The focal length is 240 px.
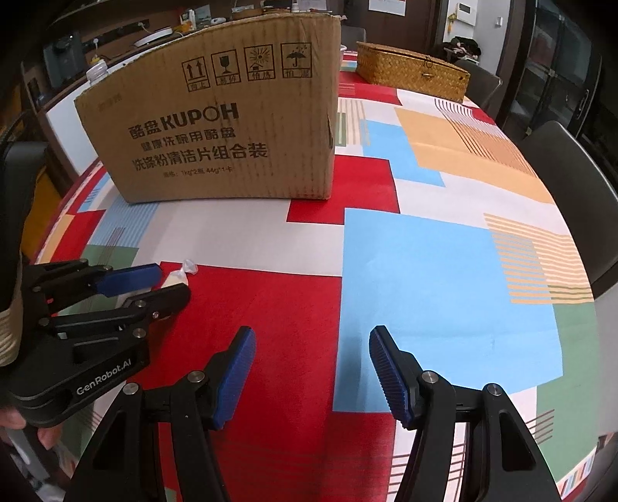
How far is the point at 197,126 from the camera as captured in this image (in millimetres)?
133

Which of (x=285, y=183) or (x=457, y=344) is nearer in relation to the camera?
(x=457, y=344)

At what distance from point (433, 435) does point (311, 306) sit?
0.112m

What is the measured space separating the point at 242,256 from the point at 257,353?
7.3 centimetres

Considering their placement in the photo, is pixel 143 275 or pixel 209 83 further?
pixel 143 275

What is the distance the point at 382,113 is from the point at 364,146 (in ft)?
0.408

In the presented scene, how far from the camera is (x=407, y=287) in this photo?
0.158 m

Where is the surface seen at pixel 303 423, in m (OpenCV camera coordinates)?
(-0.005, 0.090, 0.115)

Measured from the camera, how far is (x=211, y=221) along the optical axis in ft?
0.629

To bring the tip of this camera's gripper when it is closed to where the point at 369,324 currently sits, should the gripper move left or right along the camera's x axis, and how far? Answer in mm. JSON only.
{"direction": "right", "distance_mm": 35}

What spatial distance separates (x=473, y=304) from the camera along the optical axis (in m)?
0.149

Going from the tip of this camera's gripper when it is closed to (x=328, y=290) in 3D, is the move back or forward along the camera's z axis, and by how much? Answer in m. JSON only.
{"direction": "forward", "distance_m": 0.029}

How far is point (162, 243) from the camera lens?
18.2cm

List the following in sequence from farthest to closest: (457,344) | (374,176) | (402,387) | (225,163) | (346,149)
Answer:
(346,149) > (374,176) > (225,163) > (457,344) > (402,387)

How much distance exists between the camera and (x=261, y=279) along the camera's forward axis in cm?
16.3

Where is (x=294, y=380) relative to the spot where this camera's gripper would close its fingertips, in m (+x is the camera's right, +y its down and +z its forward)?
(-0.011, 0.031, -0.001)

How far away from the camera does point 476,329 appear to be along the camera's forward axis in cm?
13.9

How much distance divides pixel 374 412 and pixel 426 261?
11.5 cm

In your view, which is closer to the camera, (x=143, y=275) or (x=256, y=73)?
(x=256, y=73)

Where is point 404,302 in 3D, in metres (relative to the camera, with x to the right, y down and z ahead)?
(0.063, 0.025, 0.152)

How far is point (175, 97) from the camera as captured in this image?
109mm

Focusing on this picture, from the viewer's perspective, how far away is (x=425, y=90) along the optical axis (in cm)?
38.0

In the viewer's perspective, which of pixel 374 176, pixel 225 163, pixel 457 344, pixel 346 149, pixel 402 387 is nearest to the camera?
pixel 402 387

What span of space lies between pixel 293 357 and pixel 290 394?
0.023 m

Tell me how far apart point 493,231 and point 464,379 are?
5.86 inches

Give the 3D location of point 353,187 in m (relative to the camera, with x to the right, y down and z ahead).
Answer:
(0.037, -0.072, 0.209)

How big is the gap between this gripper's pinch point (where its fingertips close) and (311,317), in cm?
2.0
